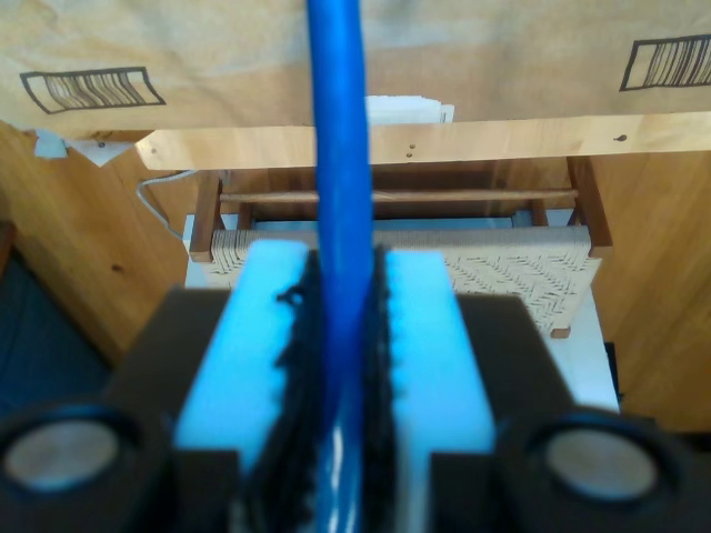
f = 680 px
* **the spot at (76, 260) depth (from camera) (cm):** 209
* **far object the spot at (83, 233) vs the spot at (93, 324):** spot at (93, 324)
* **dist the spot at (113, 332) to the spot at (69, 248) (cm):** 47
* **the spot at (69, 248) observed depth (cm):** 204
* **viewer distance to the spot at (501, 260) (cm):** 138
